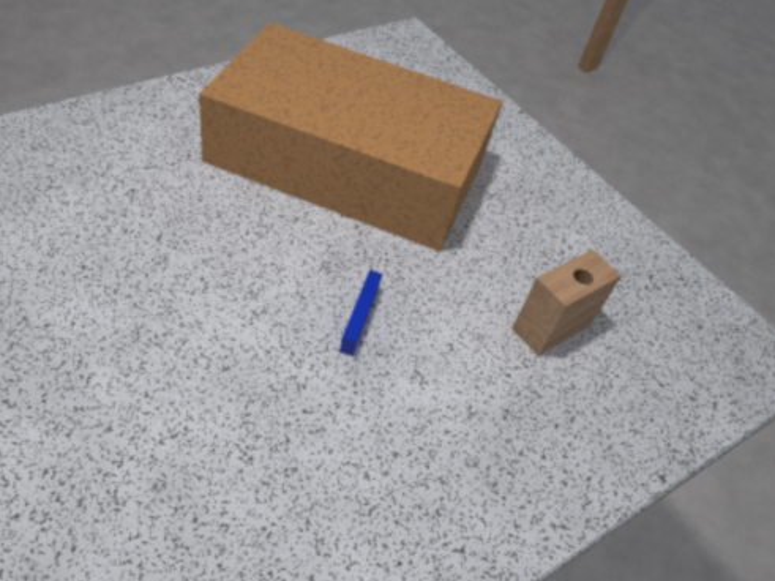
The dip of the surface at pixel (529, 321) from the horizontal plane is 90°.
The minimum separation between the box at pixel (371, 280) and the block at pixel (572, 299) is 11.5 centimeters.
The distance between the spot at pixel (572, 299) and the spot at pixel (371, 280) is 15.6 centimeters.
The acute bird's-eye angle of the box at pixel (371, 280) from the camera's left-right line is 75°.
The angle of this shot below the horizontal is 48°.
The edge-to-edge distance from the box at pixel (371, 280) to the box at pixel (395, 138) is 6.8 centimeters.
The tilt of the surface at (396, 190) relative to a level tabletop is 90°.
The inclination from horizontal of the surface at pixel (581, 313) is 90°.
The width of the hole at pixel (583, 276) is 1.6 centimeters.
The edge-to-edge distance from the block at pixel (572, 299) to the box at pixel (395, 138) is 9.7 centimeters.
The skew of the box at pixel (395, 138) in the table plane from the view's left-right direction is 21°.
